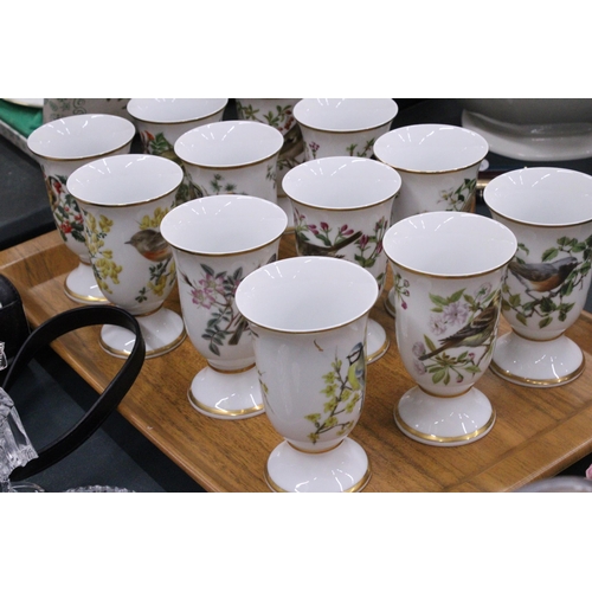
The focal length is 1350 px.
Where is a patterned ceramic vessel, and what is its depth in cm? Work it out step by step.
Location: (310, 366)
Edge pixels: (303, 257), (320, 489)
Span in pixels = √((320 − 303)² + (489 − 257)²) = 233 px
True span ≈ 13.4 cm
Distance = focal length × true span ÷ span in pixels = 1350 × 13.4 ÷ 233 = 77.6 cm
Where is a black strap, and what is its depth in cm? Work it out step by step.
Location: (102, 400)
Edge pixels: (25, 478), (107, 306)
Span in pixels = √((107 − 25)² + (478 − 306)²) = 191 px
True span ≈ 12.2 cm
Distance = focal length × true span ÷ span in pixels = 1350 × 12.2 ÷ 191 = 86.2 cm
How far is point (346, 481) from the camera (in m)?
0.803
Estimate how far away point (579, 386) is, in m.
0.877
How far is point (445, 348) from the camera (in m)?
0.796
